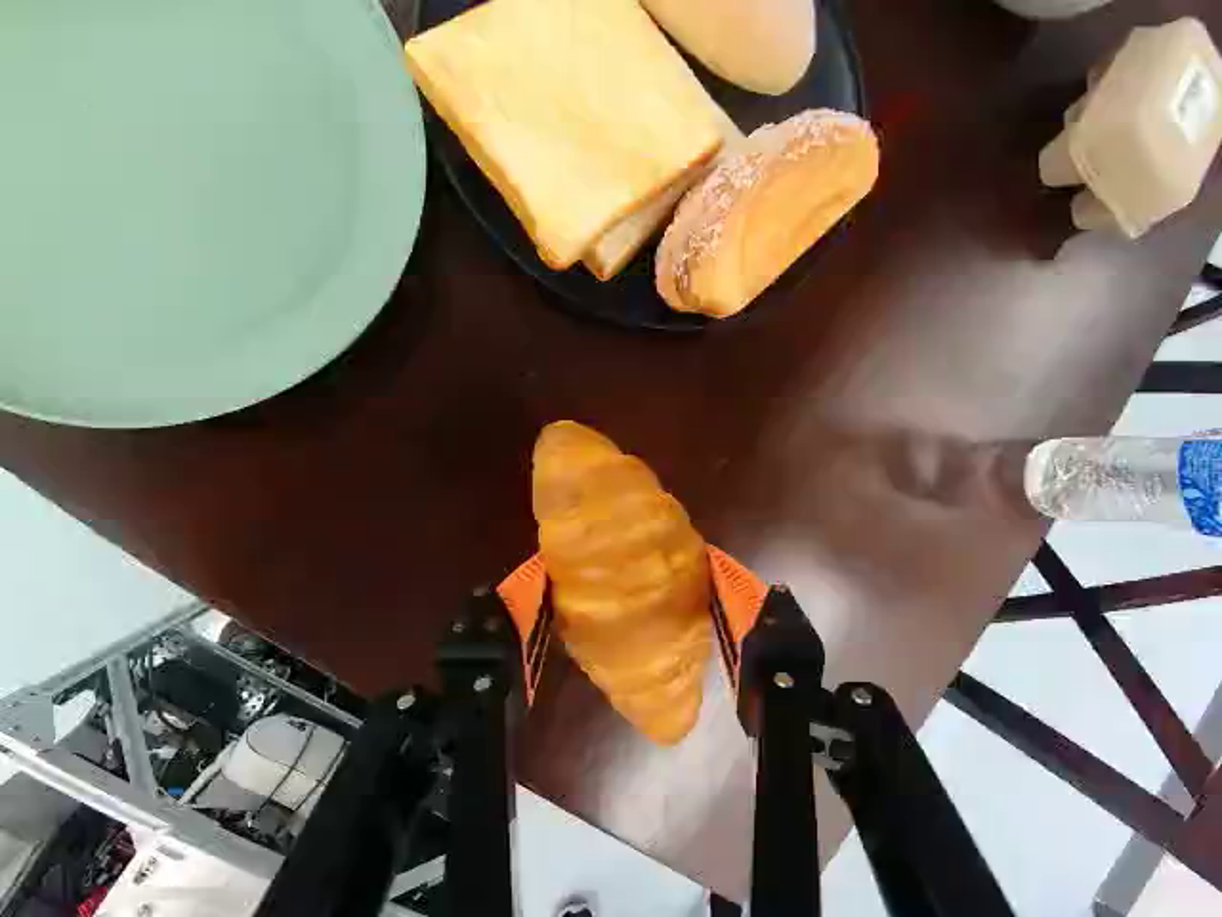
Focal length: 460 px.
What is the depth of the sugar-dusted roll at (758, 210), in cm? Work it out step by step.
Actual size ~ 13.0 cm
Edge pixels: (665, 298), (858, 118)
Size in the image = sqrt((858 - 665)**2 + (298 - 118)**2) = 264 px
Distance from the camera = focal length * actual size / size in the image = 460 * 13.0 / 264 = 22.7 cm
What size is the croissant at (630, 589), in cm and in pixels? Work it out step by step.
Actual size ~ 12.6 cm
Edge pixels: (598, 435), (663, 741)
Size in the image = sqrt((663 - 598)**2 + (741 - 435)**2) = 313 px
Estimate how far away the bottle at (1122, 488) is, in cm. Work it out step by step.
Actual size ~ 5.4 cm
Edge pixels: (1122, 438), (1122, 520)
Size in the image = 520 - 438 = 82 px
Distance from the camera = focal length * actual size / size in the image = 460 * 5.4 / 82 = 30.3 cm
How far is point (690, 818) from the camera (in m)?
0.300
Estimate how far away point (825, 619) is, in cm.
31.4
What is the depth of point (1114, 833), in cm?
148.2
